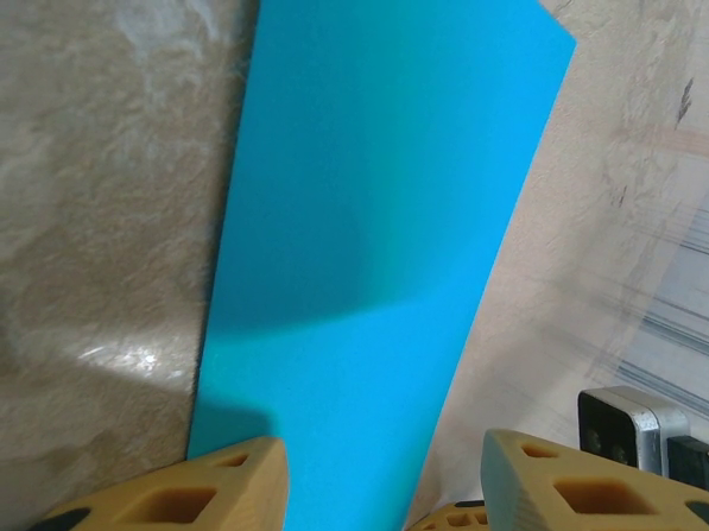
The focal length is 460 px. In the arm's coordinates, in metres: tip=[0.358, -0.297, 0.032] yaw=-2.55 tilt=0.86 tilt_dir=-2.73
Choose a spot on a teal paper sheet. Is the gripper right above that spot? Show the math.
Teal paper sheet: pixel (397, 113)
Going straight down, the gripper lands at: (321, 407)
Gap right in the picture ≈ 0.021 m
Gap up in the picture ≈ 0.060 m
Picture right, in the arm's axes = (cos(yaw), sin(yaw)) = (cos(-2.55), sin(-2.55)) = (-0.830, -0.558)
Picture up, in the arm's axes = (-sin(yaw), cos(yaw)) = (0.558, -0.830)
Move = gap right * picture right + gap up * picture up = 0.021 * (-0.830, -0.558) + 0.060 * (0.558, -0.830) = (0.016, -0.062) m
Goal = tip + move = (0.358, -0.297) + (0.016, -0.062) = (0.374, -0.359) m
Distance to move = sqrt(0.016^2 + (-0.062)^2) = 0.064 m
Lined up (within 0.02 m)? 0.064 >= 0.02, so no
